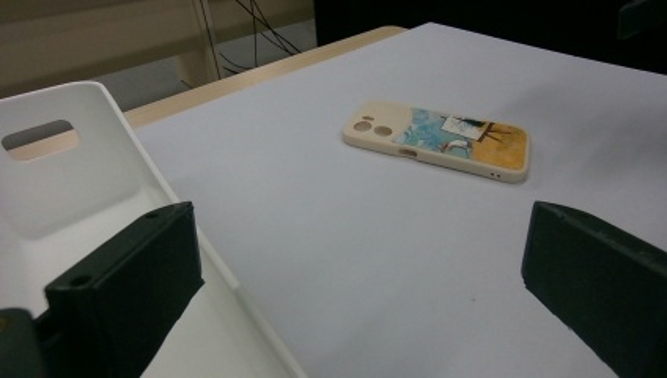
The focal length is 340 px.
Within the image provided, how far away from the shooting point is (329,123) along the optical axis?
1.210 ft

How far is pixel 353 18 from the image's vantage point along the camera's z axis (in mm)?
1420

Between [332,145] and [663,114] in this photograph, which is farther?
[663,114]

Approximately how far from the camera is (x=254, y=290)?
217 mm

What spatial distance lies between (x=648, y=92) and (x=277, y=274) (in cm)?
47.9

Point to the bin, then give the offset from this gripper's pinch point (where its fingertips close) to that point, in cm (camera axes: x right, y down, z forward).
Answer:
(63, 181), offset (-20.8, -1.3, 13.6)

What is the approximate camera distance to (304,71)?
1.568ft

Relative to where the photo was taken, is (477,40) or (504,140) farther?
(477,40)

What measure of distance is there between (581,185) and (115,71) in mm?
1635

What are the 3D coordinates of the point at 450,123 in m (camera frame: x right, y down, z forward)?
(0.117, -0.065, 0.337)

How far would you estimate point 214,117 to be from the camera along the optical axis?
38.6cm

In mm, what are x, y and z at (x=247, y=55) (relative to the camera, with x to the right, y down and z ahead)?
(-541, -851, 2169)

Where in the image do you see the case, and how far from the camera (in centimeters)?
(436, 140), 31.5 centimeters

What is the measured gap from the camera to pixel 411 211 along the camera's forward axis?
26.7cm

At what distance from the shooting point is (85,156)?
251 mm

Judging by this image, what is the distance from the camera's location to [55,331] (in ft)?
0.188

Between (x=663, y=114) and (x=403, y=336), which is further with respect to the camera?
(x=663, y=114)

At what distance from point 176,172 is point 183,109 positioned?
16.3 centimetres

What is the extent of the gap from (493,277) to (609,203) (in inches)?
5.25
